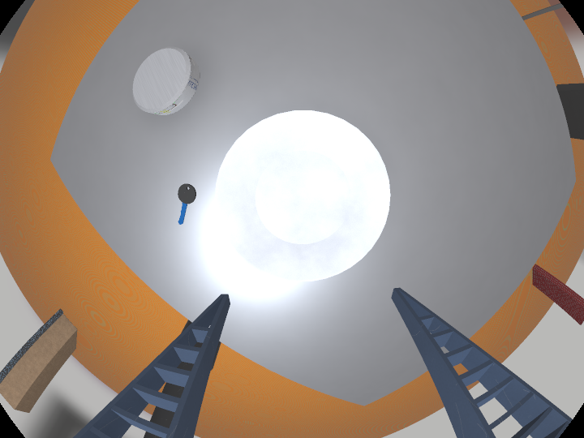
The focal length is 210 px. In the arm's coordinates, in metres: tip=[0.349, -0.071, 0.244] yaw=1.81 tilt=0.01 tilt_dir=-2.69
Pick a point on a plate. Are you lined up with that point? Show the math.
Plate: pixel (302, 195)
Spot straight below the gripper: (300, 208)
Error right in the image ≈ 0.004 m
Error up in the image ≈ 0.016 m
Image right, in the arm's axes = (cos(yaw), sin(yaw)) = (cos(1.81), sin(1.81)) = (-0.237, 0.972)
Image up, in the arm's axes = (-sin(yaw), cos(yaw)) = (-0.972, -0.237)
Move = error right × image right + error up × image up = 0.004 × (-0.237, 0.972) + 0.016 × (-0.972, -0.237) = (-0.017, 0.000) m
New position = tip + move = (0.349, -0.071) + (-0.017, 0.000) = (0.332, -0.071) m
Length of the move = √((-0.017)² + 0.000²) = 0.017 m
Lined up (within 0.02 m)? 0.017 < 0.02, so yes
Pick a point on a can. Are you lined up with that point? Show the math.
Can: pixel (165, 81)
Spot straight below the gripper: (300, 208)
Error right in the image ≈ -0.147 m
Error up in the image ≈ 0.160 m
Image right, in the arm's axes = (cos(yaw), sin(yaw)) = (cos(1.81), sin(1.81)) = (-0.237, 0.972)
Image up, in the arm's axes = (-sin(yaw), cos(yaw)) = (-0.972, -0.237)
Move = error right × image right + error up × image up = -0.147 × (-0.237, 0.972) + 0.160 × (-0.972, -0.237) = (-0.121, -0.181) m
New position = tip + move = (0.349, -0.071) + (-0.121, -0.181) = (0.228, -0.252) m
Length of the move = √((-0.121)² + (-0.181)²) = 0.218 m
Lined up (within 0.02 m)? 0.218 ≥ 0.02, so no
